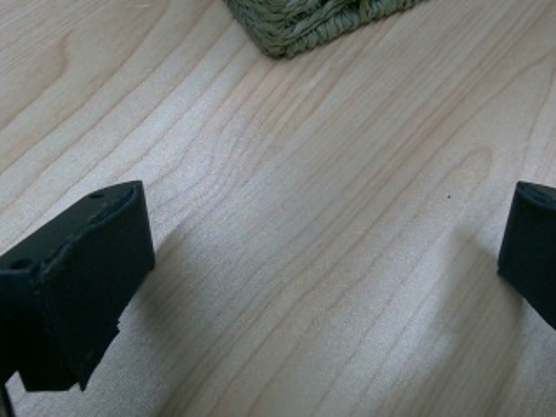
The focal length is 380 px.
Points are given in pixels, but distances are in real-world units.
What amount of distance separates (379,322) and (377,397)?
1.7cm

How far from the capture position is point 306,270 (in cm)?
9.6

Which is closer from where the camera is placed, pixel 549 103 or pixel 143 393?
pixel 143 393

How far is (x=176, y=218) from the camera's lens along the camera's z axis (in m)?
0.104

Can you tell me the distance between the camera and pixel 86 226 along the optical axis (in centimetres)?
6.6

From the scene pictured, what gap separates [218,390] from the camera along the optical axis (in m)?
0.086

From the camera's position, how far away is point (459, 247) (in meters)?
0.096

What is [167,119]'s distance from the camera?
0.116 meters

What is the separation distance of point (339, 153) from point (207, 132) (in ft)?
0.130

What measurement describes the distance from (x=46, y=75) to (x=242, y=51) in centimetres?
6.3

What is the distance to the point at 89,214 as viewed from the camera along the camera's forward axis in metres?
0.070

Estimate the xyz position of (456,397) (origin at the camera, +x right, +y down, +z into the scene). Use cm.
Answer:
(4.1, 4.3, 8.3)

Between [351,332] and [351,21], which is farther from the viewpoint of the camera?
[351,21]

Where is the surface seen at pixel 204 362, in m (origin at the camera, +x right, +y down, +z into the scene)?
(-0.017, 0.036, 0.089)

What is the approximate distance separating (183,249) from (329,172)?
0.045 meters

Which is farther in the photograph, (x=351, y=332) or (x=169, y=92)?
(x=169, y=92)

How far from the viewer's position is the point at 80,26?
0.434 feet

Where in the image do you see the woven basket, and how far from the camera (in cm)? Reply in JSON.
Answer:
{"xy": [313, 21], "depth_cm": 11.4}
